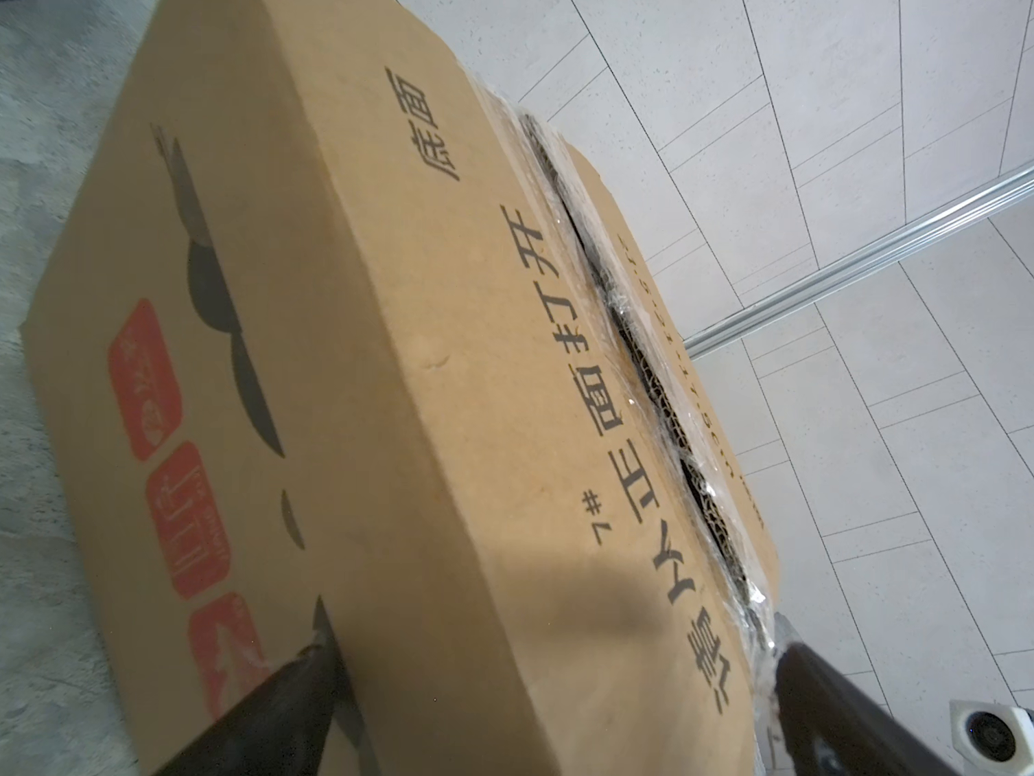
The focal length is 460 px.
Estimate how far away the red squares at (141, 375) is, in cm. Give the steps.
Physical size ~ 3.7 cm
Edges: (125, 321), (162, 442)
Size in pixels = sqrt((162 - 125)**2 + (442 - 321)**2) = 127 px
Depth = focal length * physical size / size in pixels = 460 * 3.7 / 127 = 13.4 cm
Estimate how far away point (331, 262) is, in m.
0.087
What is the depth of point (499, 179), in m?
0.137
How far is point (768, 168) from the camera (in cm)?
61.7
